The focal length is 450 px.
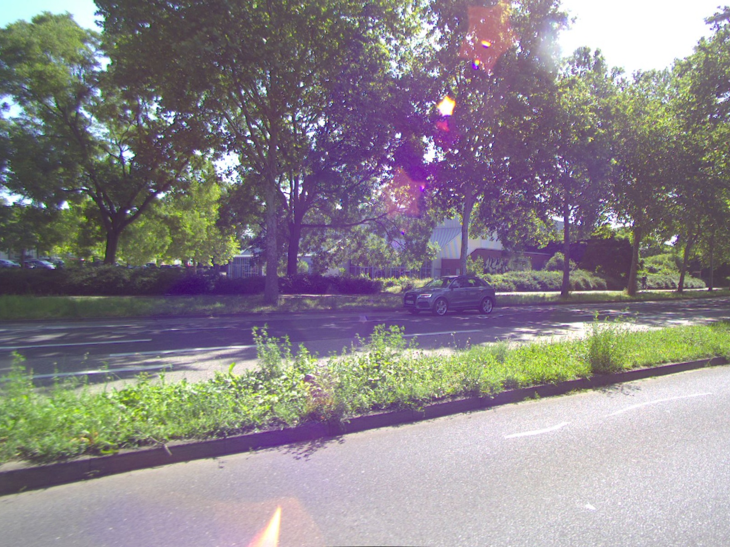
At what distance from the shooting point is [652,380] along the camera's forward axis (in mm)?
6530

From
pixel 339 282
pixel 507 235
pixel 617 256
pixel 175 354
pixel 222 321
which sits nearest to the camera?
pixel 175 354

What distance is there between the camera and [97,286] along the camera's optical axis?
2299 cm

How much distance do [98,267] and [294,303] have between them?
1188 cm

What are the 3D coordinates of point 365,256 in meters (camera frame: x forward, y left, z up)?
(35.93, -0.08, 1.32)

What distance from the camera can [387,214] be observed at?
1388 inches

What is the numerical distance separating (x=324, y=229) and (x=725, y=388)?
30.2 metres

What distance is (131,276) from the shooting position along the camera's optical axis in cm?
2382

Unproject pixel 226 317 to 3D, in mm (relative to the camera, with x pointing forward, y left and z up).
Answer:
(14351, 4349, -1335)

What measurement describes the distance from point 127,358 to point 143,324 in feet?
17.8

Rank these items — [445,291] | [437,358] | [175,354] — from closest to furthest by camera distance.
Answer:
[437,358] → [175,354] → [445,291]

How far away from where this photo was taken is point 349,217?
2823 centimetres

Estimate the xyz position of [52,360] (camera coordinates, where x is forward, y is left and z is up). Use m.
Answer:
(7.39, 5.01, -1.34)

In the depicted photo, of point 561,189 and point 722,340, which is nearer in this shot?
point 722,340

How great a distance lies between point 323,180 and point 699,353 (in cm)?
2025

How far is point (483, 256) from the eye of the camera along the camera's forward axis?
45.5m

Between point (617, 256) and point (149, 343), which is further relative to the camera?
point (617, 256)

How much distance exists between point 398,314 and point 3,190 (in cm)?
1739

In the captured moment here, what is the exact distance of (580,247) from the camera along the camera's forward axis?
173 ft

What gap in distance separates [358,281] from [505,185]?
38.3ft

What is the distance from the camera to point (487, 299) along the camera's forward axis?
19048 mm

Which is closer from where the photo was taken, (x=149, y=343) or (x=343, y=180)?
(x=149, y=343)

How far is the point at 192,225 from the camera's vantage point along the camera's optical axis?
36643 mm
